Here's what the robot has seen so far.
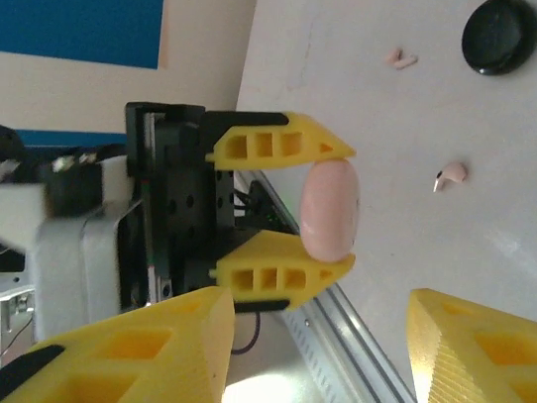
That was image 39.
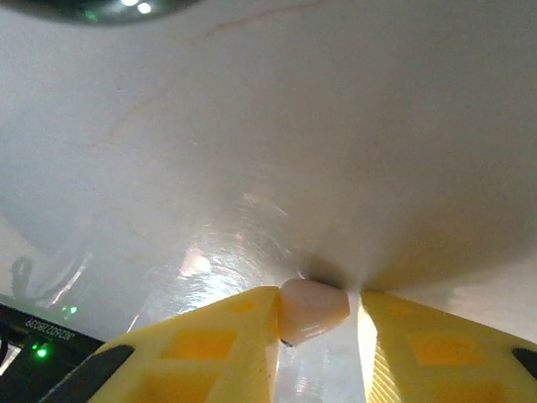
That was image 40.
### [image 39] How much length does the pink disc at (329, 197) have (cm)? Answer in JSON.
{"answer_cm": 4.4}

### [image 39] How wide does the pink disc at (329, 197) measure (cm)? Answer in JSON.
{"answer_cm": 2.5}

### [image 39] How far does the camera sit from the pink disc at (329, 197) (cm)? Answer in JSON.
{"answer_cm": 16.7}

